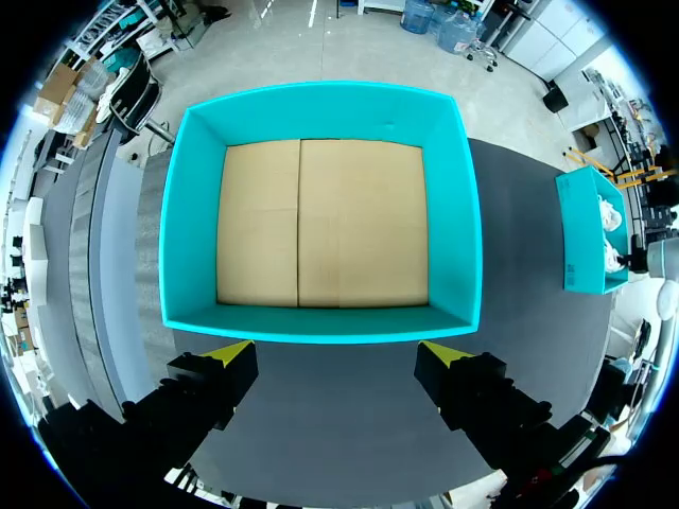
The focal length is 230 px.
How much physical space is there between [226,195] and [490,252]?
19.15 inches

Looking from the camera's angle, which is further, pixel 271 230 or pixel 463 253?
pixel 271 230

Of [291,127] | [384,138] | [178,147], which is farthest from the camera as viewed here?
[384,138]

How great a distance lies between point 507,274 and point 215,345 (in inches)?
22.46

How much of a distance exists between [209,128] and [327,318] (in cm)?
34.4

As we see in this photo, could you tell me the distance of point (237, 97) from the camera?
0.212m

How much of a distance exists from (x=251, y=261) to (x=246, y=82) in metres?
0.797

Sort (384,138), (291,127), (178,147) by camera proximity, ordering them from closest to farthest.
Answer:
(178,147)
(291,127)
(384,138)

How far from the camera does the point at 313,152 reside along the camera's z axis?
344mm

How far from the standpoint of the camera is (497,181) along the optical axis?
35.0 centimetres

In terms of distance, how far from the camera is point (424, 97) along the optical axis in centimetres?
21.7

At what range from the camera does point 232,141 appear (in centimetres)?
32.5

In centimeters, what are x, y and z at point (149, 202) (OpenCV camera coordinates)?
(-40.9, -12.6, 34.6)

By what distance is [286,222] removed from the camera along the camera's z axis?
0.340 metres

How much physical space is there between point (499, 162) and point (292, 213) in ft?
1.421

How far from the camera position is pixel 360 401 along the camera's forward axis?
346 millimetres

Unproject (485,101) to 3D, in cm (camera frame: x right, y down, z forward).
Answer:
(65.0, -70.1, 63.7)

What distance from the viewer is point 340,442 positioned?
0.346m

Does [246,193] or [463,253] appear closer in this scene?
[463,253]

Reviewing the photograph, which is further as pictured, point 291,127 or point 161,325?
point 161,325

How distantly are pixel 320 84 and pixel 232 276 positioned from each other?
31.2cm

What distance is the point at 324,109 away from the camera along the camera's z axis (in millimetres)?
262

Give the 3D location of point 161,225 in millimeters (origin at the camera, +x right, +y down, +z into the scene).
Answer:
(-213, -42, 208)
